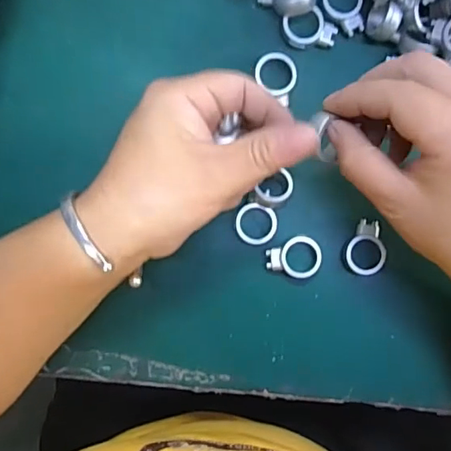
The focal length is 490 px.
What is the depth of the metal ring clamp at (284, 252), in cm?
30.6
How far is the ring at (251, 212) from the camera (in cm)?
30.0
